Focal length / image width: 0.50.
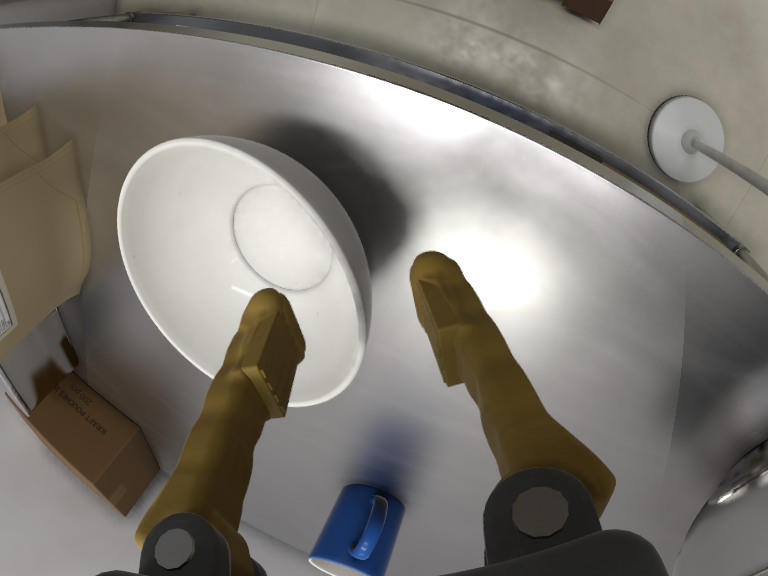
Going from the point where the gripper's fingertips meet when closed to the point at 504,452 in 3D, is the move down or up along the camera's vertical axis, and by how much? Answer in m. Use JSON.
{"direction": "down", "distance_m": 0.024}

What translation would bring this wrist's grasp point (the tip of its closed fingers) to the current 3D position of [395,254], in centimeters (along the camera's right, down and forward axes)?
(1.7, -2.5, 7.4)

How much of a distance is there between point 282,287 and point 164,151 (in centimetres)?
11.8

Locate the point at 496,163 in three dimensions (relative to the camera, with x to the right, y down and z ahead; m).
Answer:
(0.052, -0.057, 0.165)

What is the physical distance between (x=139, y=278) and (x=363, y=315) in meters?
0.145

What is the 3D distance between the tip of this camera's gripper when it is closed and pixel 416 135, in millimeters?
89

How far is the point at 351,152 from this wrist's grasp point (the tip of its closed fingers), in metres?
0.090

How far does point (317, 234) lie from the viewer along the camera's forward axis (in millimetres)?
208

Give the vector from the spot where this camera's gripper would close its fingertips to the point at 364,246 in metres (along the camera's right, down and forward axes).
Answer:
(0.000, -0.030, 0.077)

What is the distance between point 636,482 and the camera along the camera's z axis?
25.2 cm

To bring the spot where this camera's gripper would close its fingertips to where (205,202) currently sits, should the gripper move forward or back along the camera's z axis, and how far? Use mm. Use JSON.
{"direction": "forward", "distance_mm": 68}

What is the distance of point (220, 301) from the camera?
233 mm

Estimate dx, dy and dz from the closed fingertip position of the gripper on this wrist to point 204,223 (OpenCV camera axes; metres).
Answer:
(-0.098, -0.046, 0.078)

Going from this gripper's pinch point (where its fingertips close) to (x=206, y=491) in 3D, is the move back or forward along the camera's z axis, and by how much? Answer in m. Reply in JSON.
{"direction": "back", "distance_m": 0.067}

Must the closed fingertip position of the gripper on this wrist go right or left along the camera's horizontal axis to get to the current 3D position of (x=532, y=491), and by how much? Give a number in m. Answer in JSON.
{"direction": "right", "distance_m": 0.034}

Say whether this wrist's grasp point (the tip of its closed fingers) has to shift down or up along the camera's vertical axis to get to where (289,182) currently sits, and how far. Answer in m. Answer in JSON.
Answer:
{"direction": "up", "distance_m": 0.044}

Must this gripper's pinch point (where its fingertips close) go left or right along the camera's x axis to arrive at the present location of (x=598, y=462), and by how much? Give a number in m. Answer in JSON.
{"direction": "right", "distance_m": 0.048}

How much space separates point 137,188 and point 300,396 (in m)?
0.140

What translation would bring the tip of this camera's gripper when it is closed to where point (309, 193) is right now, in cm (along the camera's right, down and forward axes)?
(-1.6, -4.1, -0.3)

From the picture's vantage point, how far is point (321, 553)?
30.2 cm
